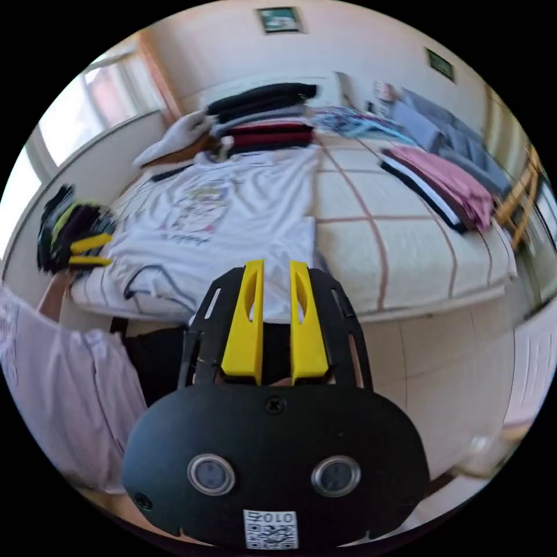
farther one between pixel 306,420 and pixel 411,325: pixel 411,325
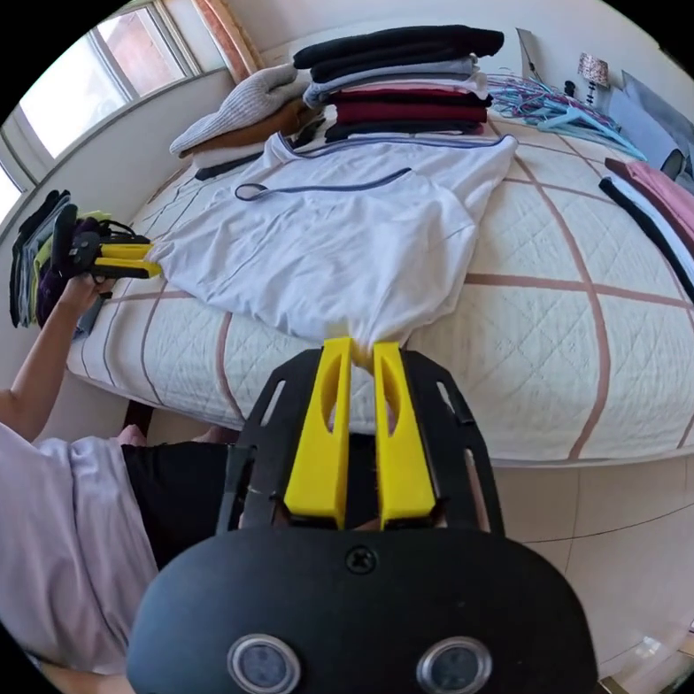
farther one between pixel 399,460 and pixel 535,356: pixel 535,356
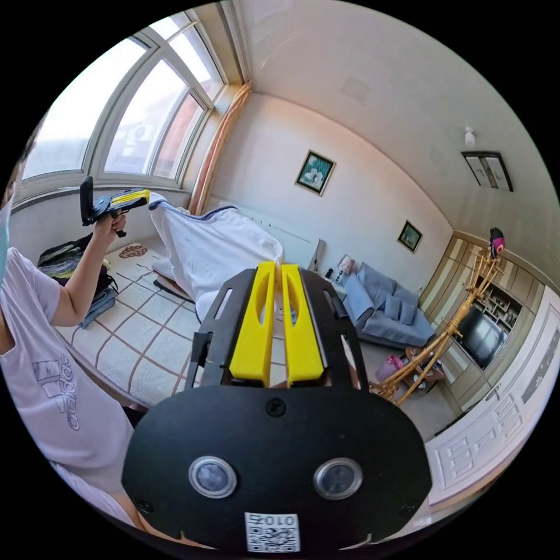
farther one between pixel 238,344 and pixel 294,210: pixel 294,210
